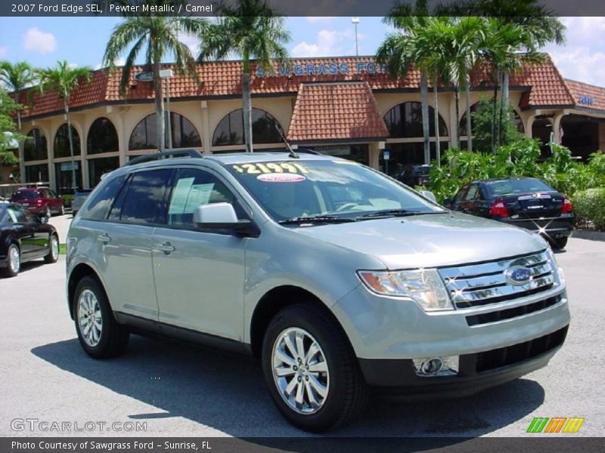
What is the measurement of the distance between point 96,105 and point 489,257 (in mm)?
37524

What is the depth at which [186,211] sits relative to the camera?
19.3 ft

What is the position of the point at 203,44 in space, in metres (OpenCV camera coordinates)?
(-4.50, -8.30, 32.16)

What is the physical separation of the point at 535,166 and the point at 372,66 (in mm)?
20009

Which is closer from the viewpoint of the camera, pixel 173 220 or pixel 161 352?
pixel 173 220

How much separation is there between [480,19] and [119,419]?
87.8 feet

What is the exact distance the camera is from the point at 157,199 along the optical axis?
624 cm

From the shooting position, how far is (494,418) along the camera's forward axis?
15.6 ft

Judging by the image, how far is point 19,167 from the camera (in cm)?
5003

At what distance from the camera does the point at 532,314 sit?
4.52 metres

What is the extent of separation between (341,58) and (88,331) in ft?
109

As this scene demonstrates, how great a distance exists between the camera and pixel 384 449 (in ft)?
14.1

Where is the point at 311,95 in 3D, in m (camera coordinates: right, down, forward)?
(0.46, -6.87, 36.91)

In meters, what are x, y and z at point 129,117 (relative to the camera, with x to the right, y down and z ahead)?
(-9.86, -6.24, 40.22)

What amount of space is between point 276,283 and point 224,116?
36.0 metres

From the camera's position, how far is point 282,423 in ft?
15.9

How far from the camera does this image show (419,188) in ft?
82.6

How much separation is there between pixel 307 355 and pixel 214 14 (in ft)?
98.3

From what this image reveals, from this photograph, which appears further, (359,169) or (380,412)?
(359,169)

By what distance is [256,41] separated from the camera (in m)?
32.1

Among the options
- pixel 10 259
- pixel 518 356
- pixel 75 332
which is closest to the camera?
pixel 518 356

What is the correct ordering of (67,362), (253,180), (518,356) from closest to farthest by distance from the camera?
(518,356)
(253,180)
(67,362)

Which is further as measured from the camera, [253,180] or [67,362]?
[67,362]
